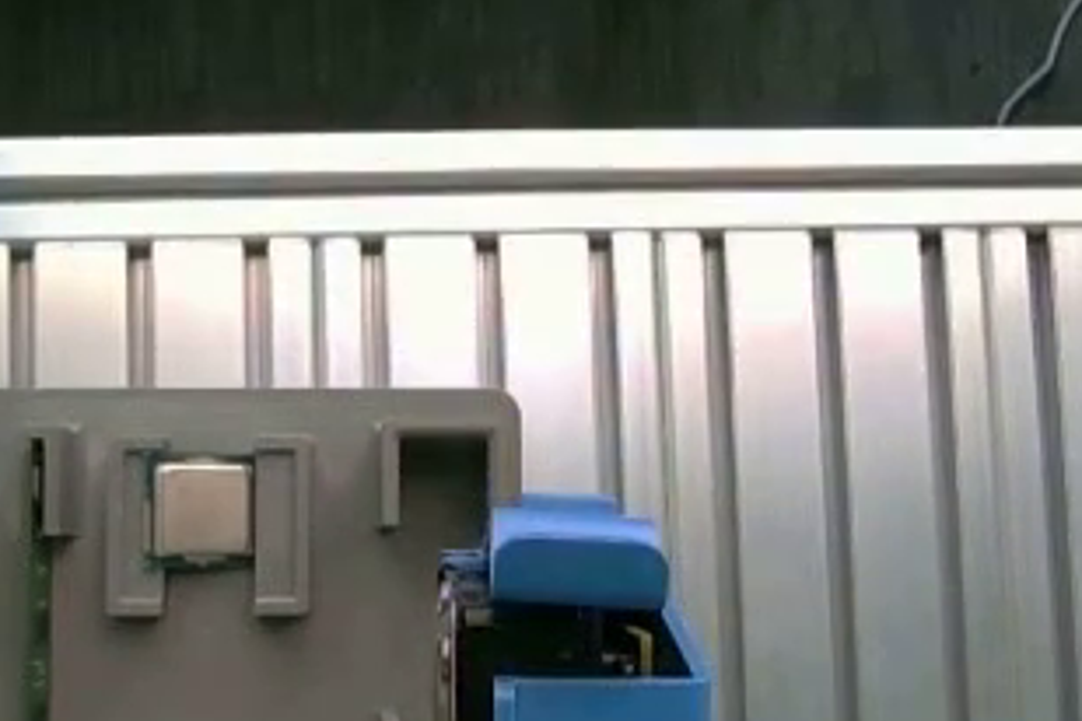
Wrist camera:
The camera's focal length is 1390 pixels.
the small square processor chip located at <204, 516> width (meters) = 0.031
